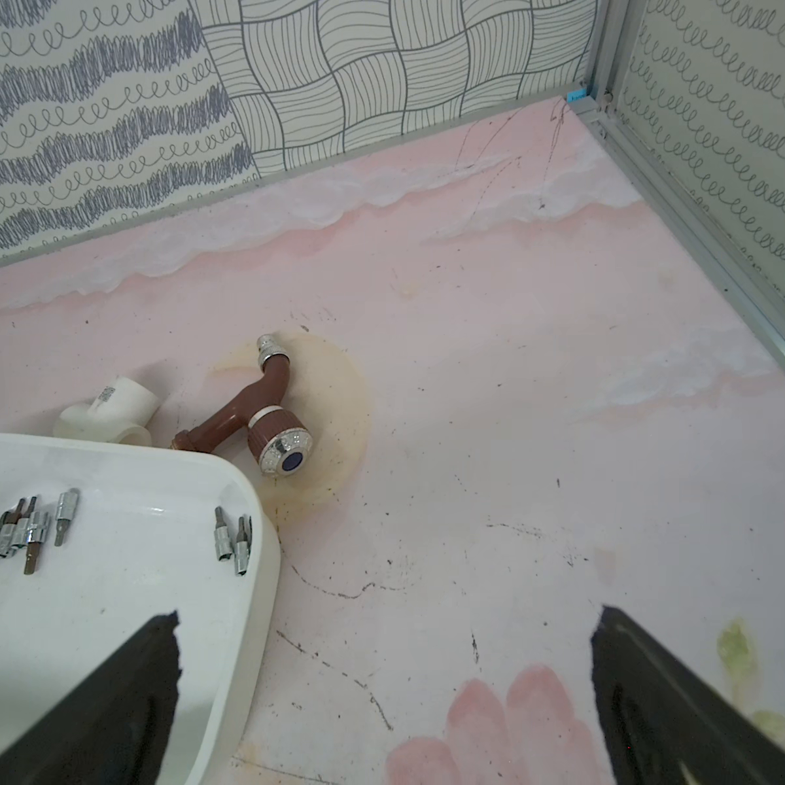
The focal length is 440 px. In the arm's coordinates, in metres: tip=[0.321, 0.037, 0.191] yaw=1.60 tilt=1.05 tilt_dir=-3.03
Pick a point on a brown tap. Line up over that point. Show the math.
Brown tap: at (263, 414)
Spot straight below the gripper: (428, 668)
Gap right in the image ≈ -0.102 m
Gap up in the image ≈ 0.134 m
Image right, in the arm's axes = (cos(yaw), sin(yaw)) = (cos(1.60), sin(1.60)) = (-0.029, 1.000)
Image up, in the arm's axes = (-sin(yaw), cos(yaw)) = (-1.000, -0.029)
Move = gap right × image right + gap up × image up = -0.102 × (-0.029, 1.000) + 0.134 × (-1.000, -0.029) = (-0.131, -0.106) m
New position = tip + move = (0.321, 0.037) + (-0.131, -0.106) = (0.190, -0.069) m
Distance to move = √((-0.131)² + (-0.106)²) = 0.169 m
Lined up already (within 0.02 m)? 0.169 ≥ 0.02, so no
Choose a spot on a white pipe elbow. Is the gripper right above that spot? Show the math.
White pipe elbow: at (112, 409)
Spot straight below the gripper: (428, 668)
Gap right in the image ≈ -0.215 m
Gap up in the image ≈ 0.144 m
Image right, in the arm's axes = (cos(yaw), sin(yaw)) = (cos(1.60), sin(1.60)) = (-0.029, 1.000)
Image up, in the arm's axes = (-sin(yaw), cos(yaw)) = (-1.000, -0.029)
Move = gap right × image right + gap up × image up = -0.215 × (-0.029, 1.000) + 0.144 × (-1.000, -0.029) = (-0.138, -0.219) m
New position = tip + move = (0.321, 0.037) + (-0.138, -0.219) = (0.183, -0.182) m
Distance to move = √((-0.138)² + (-0.219)²) = 0.259 m
Lined up (within 0.02 m)? 0.259 ≥ 0.02, so no
